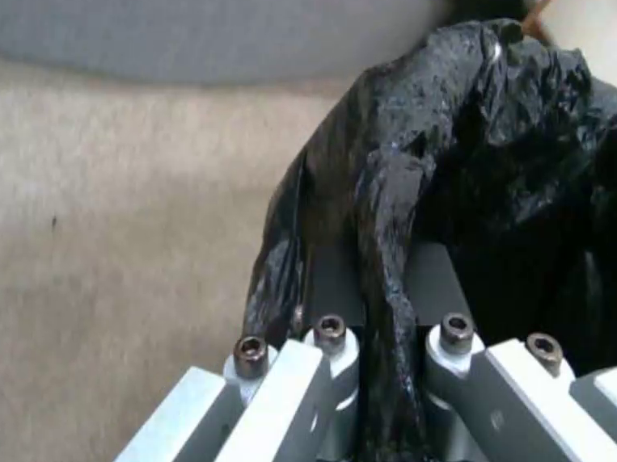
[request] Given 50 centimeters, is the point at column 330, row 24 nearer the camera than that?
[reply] no
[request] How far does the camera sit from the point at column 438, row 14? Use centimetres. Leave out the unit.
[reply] 77.7
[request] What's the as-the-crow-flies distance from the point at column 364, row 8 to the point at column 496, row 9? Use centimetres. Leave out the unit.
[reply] 41.6
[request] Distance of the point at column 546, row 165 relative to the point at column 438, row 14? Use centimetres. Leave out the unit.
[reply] 70.6
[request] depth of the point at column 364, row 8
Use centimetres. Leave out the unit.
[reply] 61.6
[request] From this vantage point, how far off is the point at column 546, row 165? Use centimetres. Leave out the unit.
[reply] 16.2
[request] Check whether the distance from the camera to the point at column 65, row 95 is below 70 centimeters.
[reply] yes
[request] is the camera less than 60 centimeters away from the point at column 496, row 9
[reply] no
